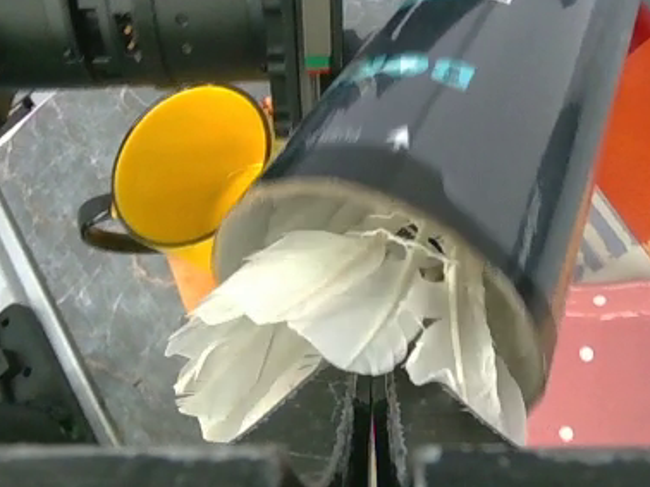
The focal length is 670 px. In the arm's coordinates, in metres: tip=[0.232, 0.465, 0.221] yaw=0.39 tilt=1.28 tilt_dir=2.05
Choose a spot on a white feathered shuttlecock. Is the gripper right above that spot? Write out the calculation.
White feathered shuttlecock: at (370, 296)
Spot straight below the gripper: (375, 327)
Offset right in the picture ~ 0.010 m
Offset up in the picture ~ -0.004 m
Picture right, in the arm's axes = (cos(yaw), sin(yaw)) = (cos(0.39), sin(0.39)) = (0.925, 0.380)
Picture up, in the arm's axes = (-sin(yaw), cos(yaw)) = (-0.380, 0.925)
Move = offset right * picture right + offset up * picture up = 0.010 * (0.925, 0.380) + (-0.004) * (-0.380, 0.925) = (0.011, 0.000) m
New position = tip + move = (0.232, 0.465) + (0.011, 0.000) = (0.243, 0.465) m
Distance to move = sqrt(0.011**2 + 0.000**2) = 0.011 m
Lined up (within 0.02 m)? 0.011 < 0.02, so yes
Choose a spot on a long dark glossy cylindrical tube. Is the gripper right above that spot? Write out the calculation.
Long dark glossy cylindrical tube: at (468, 112)
Spot straight below the gripper: (375, 327)
Offset right in the picture ~ 0.028 m
Offset up in the picture ~ 0.032 m
Picture right, in the arm's axes = (cos(yaw), sin(yaw)) = (cos(0.39), sin(0.39)) = (0.925, 0.380)
Picture up, in the arm's axes = (-sin(yaw), cos(yaw)) = (-0.380, 0.925)
Move = offset right * picture right + offset up * picture up = 0.028 * (0.925, 0.380) + 0.032 * (-0.380, 0.925) = (0.014, 0.040) m
New position = tip + move = (0.232, 0.465) + (0.014, 0.040) = (0.246, 0.505) m
Distance to move = sqrt(0.014**2 + 0.040**2) = 0.042 m
Lined up (within 0.02 m)? 0.042 >= 0.02, so no
